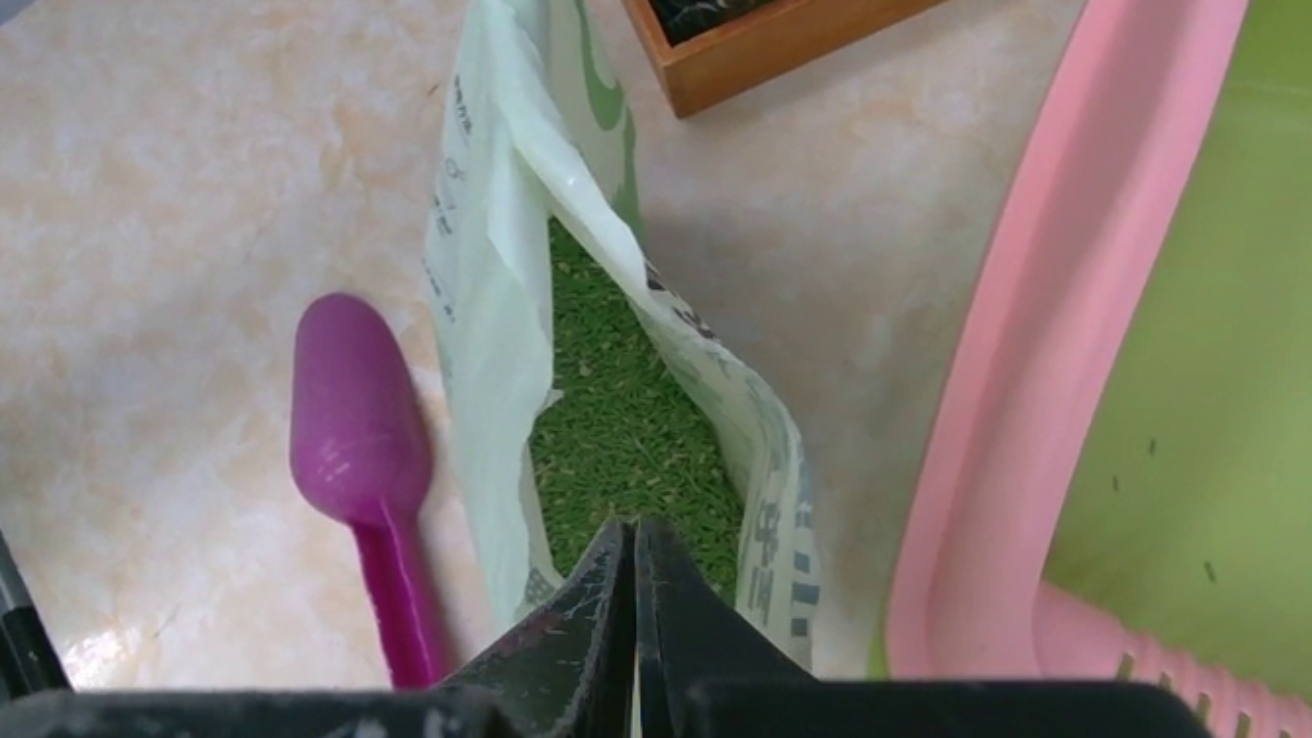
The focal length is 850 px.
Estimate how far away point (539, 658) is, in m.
0.085
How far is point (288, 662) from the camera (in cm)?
39.8
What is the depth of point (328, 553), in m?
0.405
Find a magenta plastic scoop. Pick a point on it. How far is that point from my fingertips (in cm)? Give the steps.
Where the fingertips would meet: pixel (641, 534), depth ~ 14.9 cm
Magenta plastic scoop: pixel (361, 449), depth ~ 37.0 cm
Forward = object depth - fingertip depth = 37.0 - 14.9 = 22.1 cm
Right of the fingertips ~ -12.9 cm
Down from the fingertips ~ -0.6 cm
Distance = sqrt(forward**2 + right**2 + down**2) = sqrt(22.1**2 + (-12.9)**2 + (-0.6)**2) = 25.6 cm
